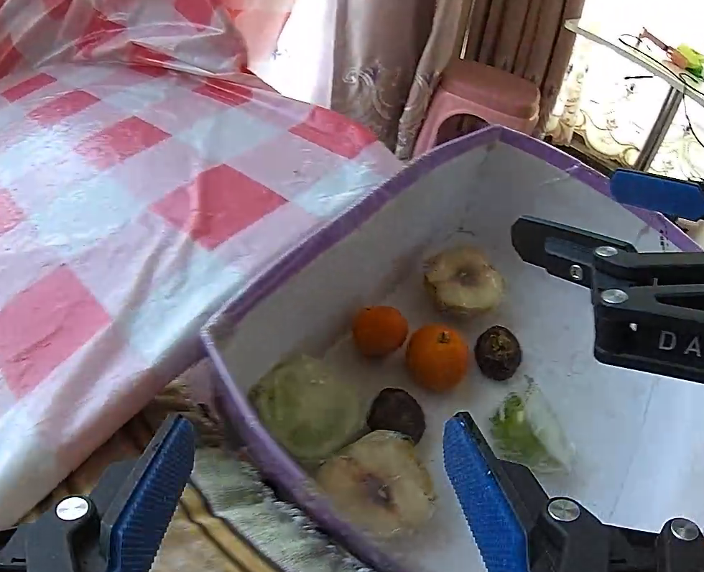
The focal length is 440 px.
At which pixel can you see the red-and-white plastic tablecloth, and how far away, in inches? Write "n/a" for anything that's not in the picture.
(x=28, y=236), 7.8 in
